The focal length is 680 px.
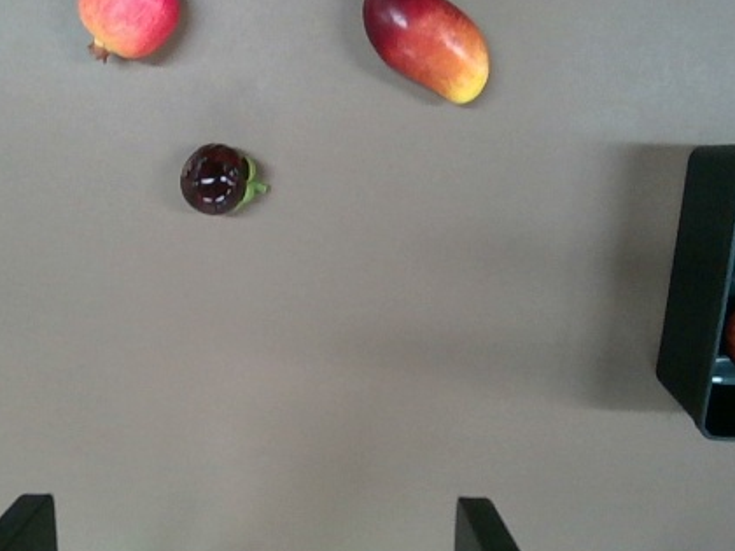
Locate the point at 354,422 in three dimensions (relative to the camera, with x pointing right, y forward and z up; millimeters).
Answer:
(-14, 673, -145)

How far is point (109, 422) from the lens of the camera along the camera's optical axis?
66.3 centimetres

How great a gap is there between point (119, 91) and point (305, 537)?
1.571 feet

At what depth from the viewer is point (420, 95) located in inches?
23.78

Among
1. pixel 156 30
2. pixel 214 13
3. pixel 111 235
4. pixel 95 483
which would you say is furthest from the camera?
pixel 95 483

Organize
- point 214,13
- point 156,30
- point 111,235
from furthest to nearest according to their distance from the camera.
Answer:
point 111,235 > point 214,13 > point 156,30

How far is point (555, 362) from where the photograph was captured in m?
0.667

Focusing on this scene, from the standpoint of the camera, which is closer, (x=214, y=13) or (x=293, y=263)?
(x=214, y=13)

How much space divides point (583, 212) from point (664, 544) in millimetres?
356

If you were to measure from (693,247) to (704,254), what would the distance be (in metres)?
0.020

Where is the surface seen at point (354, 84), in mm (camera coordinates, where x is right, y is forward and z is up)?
(-13, 600, 168)

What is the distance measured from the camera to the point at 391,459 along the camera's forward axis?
68.3 cm

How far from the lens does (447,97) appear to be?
577 mm

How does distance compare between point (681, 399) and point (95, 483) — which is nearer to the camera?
point (681, 399)

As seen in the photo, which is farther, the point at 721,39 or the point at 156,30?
the point at 721,39

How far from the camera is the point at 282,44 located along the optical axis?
1.932 feet

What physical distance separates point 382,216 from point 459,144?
0.305 ft

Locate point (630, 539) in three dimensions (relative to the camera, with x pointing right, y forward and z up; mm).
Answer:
(265, 713, -268)

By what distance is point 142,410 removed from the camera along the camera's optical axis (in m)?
0.661

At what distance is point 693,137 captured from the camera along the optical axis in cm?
62.4

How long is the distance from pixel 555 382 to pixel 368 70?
342 mm

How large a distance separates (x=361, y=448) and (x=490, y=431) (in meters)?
0.128

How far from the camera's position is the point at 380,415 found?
2.205ft
